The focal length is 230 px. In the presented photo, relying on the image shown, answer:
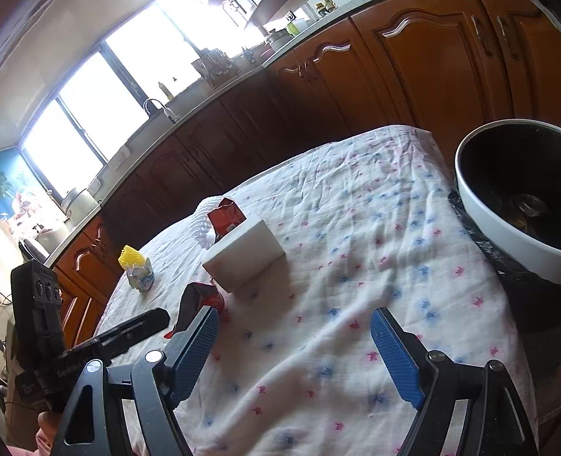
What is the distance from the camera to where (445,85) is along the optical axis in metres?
0.421

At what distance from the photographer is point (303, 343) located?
0.499ft

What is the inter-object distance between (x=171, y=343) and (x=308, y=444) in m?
0.103

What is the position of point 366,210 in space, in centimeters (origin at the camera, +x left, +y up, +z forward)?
(-8.3, 1.8, 21.5)

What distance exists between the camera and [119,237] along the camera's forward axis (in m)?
1.242

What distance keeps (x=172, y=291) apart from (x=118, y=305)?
0.983ft

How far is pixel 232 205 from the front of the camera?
276 millimetres

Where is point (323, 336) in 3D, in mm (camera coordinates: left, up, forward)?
(-29, -73, 144)

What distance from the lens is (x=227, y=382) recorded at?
15.9cm

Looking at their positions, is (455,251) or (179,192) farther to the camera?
(179,192)

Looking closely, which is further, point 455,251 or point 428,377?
point 455,251

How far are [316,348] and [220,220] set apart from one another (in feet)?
0.596

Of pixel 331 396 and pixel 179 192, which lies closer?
pixel 331 396

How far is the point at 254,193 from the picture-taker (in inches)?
15.57

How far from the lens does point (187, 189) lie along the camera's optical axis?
4.499 ft

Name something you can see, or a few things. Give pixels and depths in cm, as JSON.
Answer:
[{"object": "tablecloth", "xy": [326, 365], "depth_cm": 12.6}]

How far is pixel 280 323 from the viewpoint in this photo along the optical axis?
17.7cm

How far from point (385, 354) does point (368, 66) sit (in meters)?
0.854
